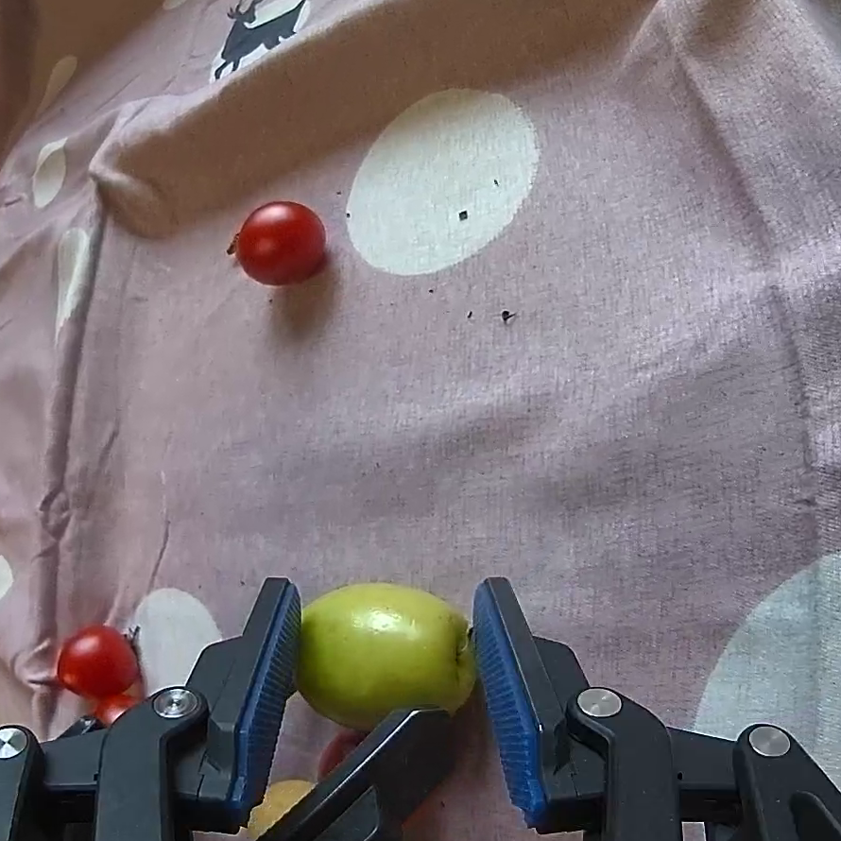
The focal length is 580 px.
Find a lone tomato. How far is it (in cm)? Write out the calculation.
Pixel: (282, 243)
Endpoints: (249, 278), (315, 212)
Size in the image = √((315 − 249)² + (278 − 212)²) = 93 px
Actual size ≈ 2.9 cm
Distance from the camera = focal length × actual size ÷ size in the image = 580 × 2.9 ÷ 93 = 18.1 cm
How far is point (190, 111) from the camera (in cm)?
20.0
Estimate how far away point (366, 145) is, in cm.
18.6
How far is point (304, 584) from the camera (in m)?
0.162
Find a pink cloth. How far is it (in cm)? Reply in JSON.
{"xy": [584, 411], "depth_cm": 12.8}
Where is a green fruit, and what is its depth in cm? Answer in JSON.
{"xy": [383, 652], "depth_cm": 10.6}
